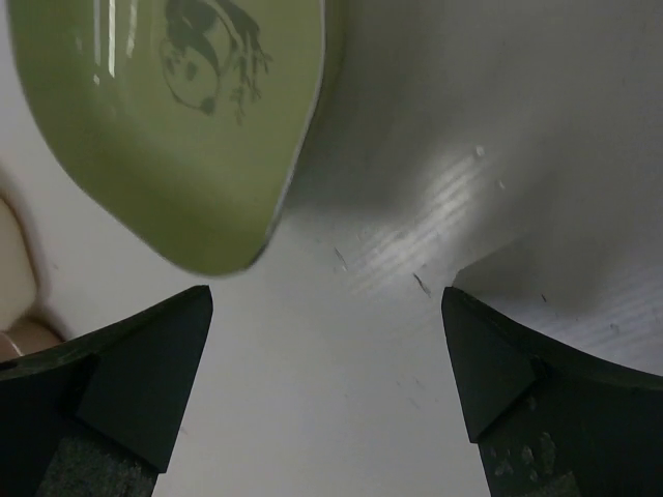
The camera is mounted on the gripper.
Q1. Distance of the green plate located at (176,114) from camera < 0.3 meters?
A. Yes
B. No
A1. A.

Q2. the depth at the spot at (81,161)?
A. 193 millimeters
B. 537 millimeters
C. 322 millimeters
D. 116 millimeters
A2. A.

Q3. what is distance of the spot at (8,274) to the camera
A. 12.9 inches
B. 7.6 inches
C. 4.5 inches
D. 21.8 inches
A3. A.

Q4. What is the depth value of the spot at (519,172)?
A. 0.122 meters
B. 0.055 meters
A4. A.

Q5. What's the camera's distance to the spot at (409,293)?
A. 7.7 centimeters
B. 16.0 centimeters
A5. B.

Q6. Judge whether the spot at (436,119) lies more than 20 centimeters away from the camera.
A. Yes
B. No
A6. B.

